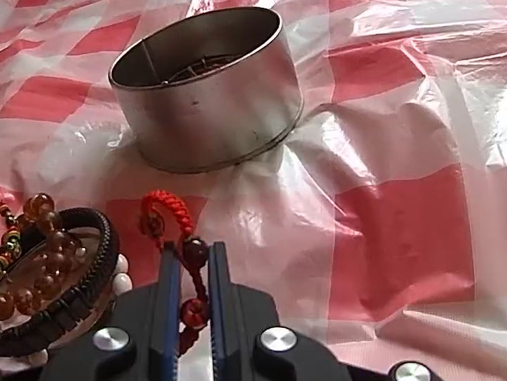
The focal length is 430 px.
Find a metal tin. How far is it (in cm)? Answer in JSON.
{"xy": [209, 91], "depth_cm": 19.0}
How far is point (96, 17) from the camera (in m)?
0.42
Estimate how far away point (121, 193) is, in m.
0.22
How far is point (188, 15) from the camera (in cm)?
35.0
